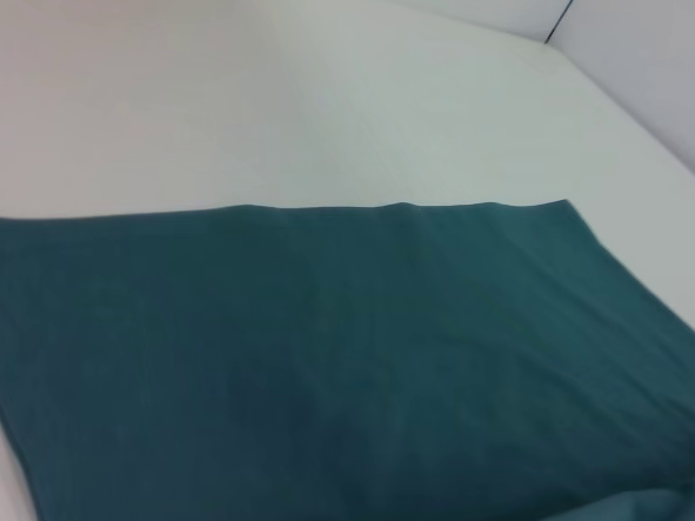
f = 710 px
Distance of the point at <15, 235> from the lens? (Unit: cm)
37cm.
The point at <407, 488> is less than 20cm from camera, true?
No.
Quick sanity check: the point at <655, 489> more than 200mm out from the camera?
Yes.
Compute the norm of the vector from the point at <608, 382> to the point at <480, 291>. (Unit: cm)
11cm.
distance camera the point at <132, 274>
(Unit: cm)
39cm.
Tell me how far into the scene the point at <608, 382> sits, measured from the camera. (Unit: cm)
49cm.
